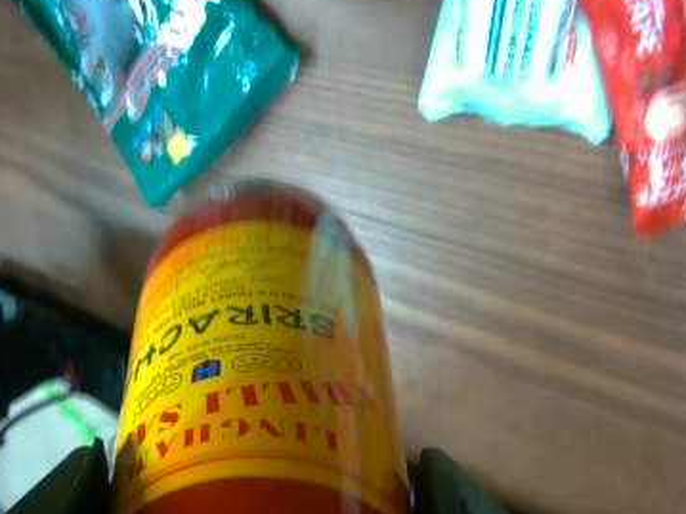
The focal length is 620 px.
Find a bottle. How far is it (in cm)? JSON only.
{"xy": [262, 493], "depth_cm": 7.2}
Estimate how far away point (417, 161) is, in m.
0.307
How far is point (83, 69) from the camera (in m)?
0.384
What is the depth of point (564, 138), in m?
0.266
